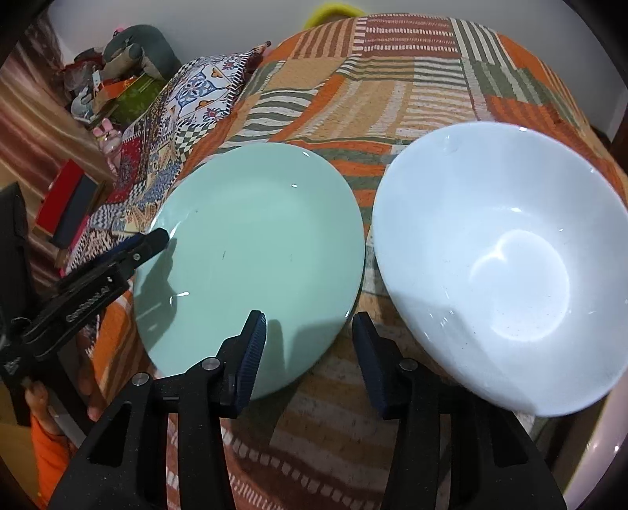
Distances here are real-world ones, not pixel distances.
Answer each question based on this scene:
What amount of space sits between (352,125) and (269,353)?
0.637 ft

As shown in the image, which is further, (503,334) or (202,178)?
(202,178)

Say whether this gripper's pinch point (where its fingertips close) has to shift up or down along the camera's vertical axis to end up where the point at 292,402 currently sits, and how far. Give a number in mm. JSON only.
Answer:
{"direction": "down", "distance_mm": 37}

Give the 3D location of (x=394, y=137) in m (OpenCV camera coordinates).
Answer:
(0.066, -0.093, 0.158)

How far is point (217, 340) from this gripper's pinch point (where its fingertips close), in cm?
5.6

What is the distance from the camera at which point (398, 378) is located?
0.227ft

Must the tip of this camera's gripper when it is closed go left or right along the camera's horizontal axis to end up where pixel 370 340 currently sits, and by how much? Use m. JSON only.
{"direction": "right", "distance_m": 0.024}

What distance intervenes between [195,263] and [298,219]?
0.083m

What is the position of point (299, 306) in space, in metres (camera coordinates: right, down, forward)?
(-0.004, 0.025, 0.131)

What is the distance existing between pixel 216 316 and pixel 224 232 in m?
0.062

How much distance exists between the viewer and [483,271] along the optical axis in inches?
4.07

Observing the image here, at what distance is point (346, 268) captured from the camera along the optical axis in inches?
4.95

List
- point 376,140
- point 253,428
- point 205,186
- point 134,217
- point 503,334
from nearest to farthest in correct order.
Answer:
point 503,334
point 253,428
point 376,140
point 205,186
point 134,217

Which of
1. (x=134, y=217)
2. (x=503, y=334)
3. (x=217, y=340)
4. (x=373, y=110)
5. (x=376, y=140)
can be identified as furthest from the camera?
(x=134, y=217)

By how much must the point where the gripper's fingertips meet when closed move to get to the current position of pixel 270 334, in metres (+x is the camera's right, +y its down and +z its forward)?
(-0.022, 0.004, 0.000)

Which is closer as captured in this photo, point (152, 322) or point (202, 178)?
point (152, 322)

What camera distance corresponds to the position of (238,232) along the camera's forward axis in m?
0.166

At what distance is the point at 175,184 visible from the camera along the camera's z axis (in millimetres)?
326

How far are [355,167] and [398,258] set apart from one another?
0.093 m

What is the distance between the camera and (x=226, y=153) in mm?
182

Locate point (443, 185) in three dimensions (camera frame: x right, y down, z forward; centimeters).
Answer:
(7.0, -3.9, 10.6)

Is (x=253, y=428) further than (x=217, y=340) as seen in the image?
No

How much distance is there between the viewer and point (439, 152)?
0.104 m

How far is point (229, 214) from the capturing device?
0.175 metres

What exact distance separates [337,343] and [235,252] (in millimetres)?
90

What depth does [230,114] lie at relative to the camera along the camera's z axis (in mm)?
349

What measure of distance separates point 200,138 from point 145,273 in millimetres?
303
